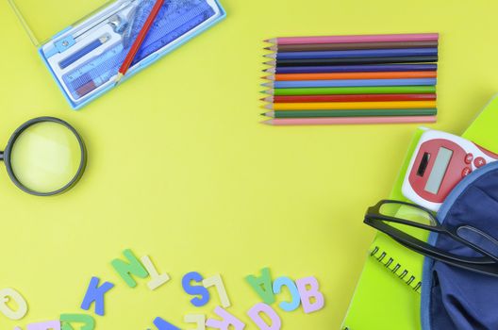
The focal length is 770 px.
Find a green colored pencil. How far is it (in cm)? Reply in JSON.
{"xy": [352, 113], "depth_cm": 78.3}
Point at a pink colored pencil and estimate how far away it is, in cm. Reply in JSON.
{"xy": [347, 120], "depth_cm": 78.5}
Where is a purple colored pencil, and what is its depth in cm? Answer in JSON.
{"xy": [356, 68], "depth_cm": 78.3}
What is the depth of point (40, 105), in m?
0.804
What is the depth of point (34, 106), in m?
0.804
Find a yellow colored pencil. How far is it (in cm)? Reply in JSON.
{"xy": [351, 105], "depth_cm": 78.3}
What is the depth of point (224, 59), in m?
0.800
